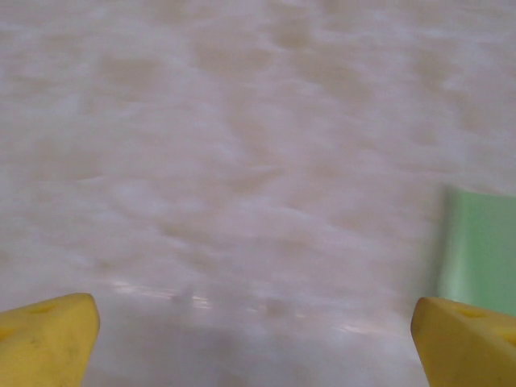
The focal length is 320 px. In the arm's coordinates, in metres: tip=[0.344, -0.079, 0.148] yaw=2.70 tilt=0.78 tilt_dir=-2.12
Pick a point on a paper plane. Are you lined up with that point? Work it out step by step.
Paper plane: at (480, 246)
Going straight down, the gripper lands at: (233, 304)
Gap right in the picture ≈ 0.193 m
Gap up in the picture ≈ 0.045 m
Picture right, in the arm's axes = (cos(yaw), sin(yaw)) = (cos(2.70), sin(2.70)) = (-0.904, 0.427)
Picture up, in the arm's axes = (-sin(yaw), cos(yaw)) = (-0.427, -0.904)
Move = gap right × picture right + gap up × picture up = 0.193 × (-0.904, 0.427) + 0.045 × (-0.427, -0.904) = (-0.194, 0.042) m
Goal = tip + move = (0.344, -0.079) + (-0.194, 0.042) = (0.150, -0.037) m
Distance to move = √((-0.194)² + 0.042²) = 0.198 m
Lined up (within 0.02 m)? 0.198 ≥ 0.02, so no
